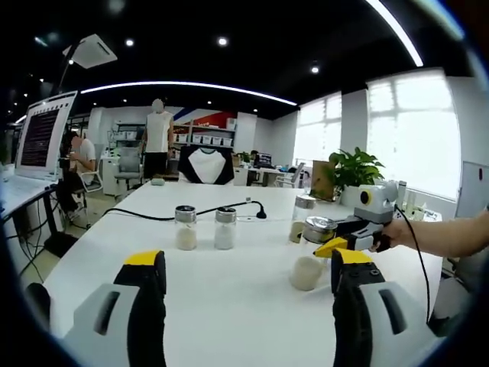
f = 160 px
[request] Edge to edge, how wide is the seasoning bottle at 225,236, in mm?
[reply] Roughly 42 mm.
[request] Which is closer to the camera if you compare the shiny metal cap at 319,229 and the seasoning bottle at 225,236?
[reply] The shiny metal cap.
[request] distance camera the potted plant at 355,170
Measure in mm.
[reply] Roughly 772 mm.
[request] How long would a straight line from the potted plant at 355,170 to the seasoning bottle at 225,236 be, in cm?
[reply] Roughly 81.4 cm.
